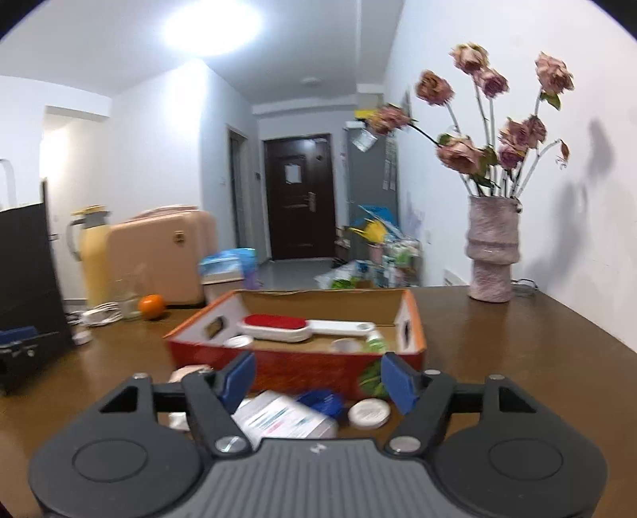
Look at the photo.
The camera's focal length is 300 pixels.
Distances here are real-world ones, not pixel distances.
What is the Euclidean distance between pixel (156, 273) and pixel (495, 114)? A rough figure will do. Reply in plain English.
Close to 115 centimeters.

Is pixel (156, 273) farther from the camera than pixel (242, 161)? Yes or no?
No

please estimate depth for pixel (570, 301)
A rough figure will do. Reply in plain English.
That's 51 centimeters.

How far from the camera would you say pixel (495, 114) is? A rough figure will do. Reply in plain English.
Somewhere near 75 centimeters.

